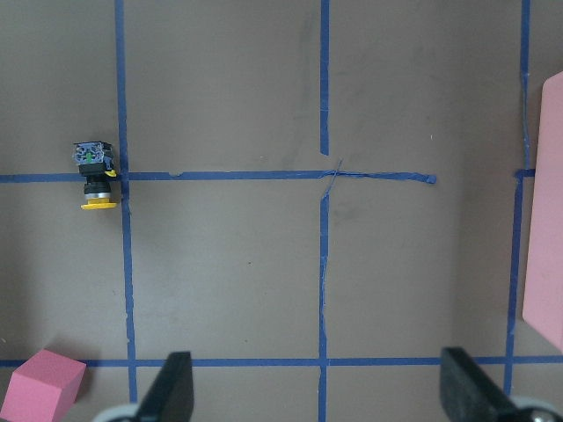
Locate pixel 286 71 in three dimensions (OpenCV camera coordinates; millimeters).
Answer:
(4, -166, 480)

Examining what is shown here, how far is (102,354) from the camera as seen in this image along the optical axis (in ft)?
1.70

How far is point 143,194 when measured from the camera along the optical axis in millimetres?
496

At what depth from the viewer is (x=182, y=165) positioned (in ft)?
1.61

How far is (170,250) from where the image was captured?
0.50 m

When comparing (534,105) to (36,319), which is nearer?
(534,105)

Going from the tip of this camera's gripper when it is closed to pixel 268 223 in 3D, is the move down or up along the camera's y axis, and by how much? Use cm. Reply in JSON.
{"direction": "up", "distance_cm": 4.4}

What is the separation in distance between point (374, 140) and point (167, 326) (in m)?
0.34

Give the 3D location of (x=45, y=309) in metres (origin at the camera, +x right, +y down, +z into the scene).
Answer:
(-0.298, 0.121, 0.512)

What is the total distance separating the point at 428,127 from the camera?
485 millimetres

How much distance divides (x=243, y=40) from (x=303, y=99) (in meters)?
0.10

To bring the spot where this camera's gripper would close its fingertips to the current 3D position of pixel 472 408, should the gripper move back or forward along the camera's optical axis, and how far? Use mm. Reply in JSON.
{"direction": "back", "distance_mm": 40}

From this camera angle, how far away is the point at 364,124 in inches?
19.12

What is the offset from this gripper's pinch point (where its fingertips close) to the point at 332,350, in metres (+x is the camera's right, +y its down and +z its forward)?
(0.050, 0.116, 0.353)

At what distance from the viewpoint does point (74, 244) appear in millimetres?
503

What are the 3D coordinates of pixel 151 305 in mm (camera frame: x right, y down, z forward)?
(-163, 116, 510)

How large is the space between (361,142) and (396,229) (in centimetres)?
11.4

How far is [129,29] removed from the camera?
47.6 cm

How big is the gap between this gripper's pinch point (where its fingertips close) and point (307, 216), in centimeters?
34.1

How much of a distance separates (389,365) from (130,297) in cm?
33.6

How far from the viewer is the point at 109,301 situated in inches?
20.08

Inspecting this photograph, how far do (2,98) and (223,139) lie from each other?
26.9 cm

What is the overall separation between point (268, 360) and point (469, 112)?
390 millimetres
